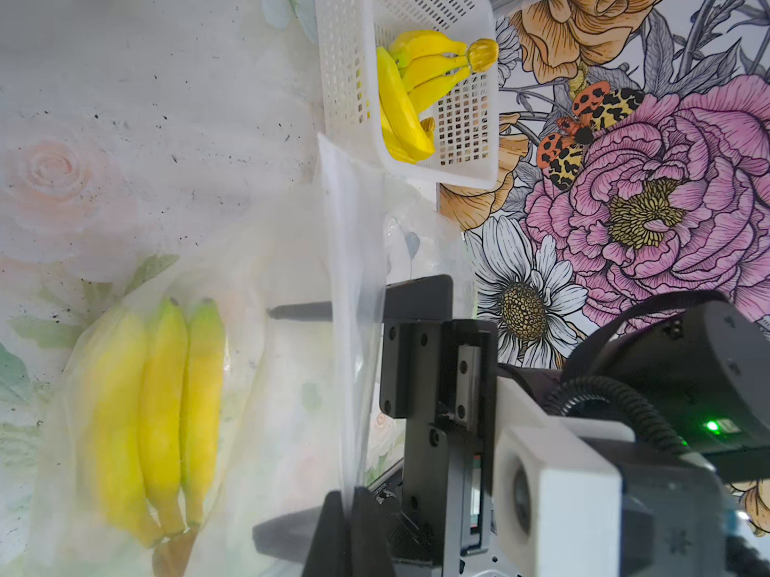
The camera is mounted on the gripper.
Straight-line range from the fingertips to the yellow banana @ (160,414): 18.5 centimetres.
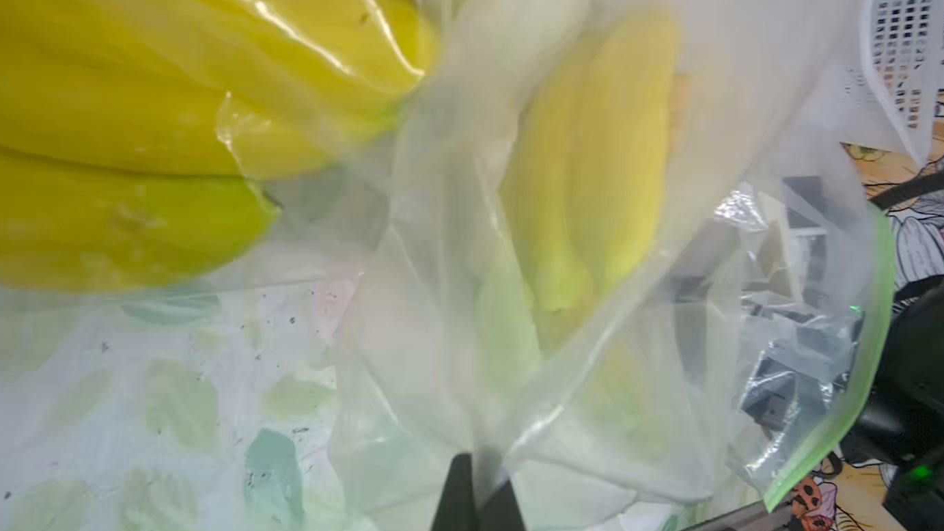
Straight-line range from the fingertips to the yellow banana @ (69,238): 12.7 centimetres.
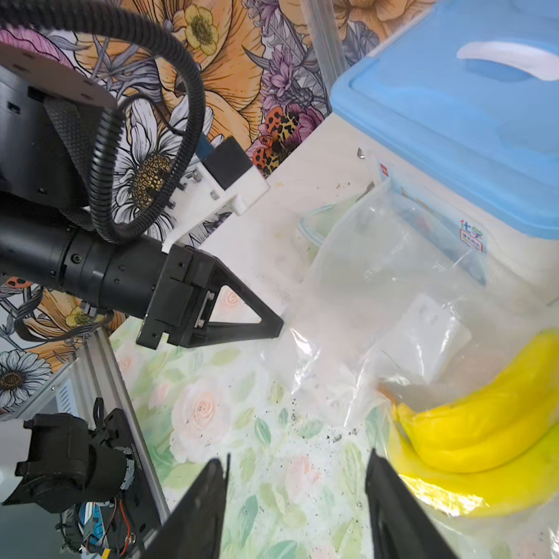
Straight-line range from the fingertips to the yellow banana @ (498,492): 24.1 centimetres.
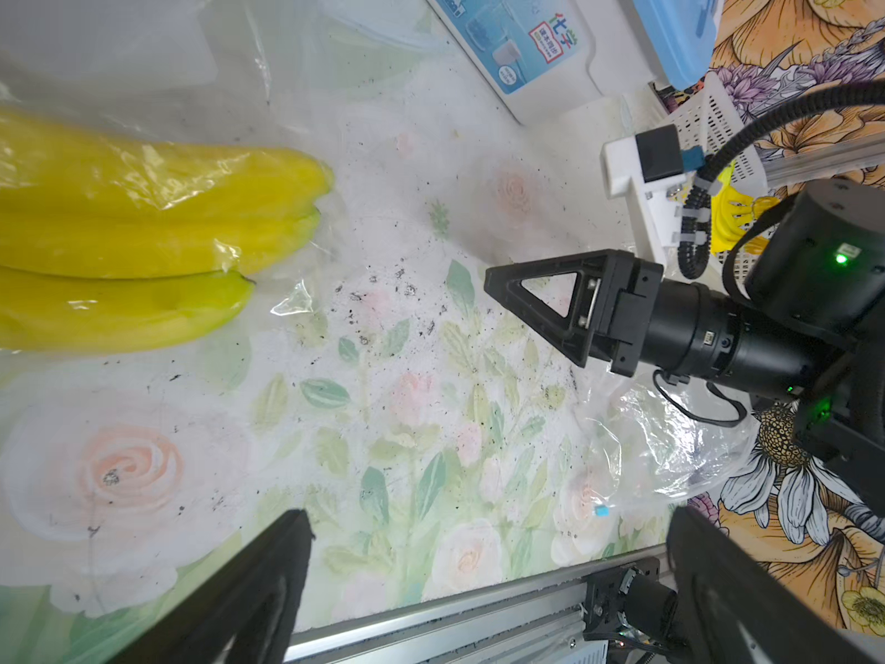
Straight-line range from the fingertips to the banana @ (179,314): 16.8 centimetres.
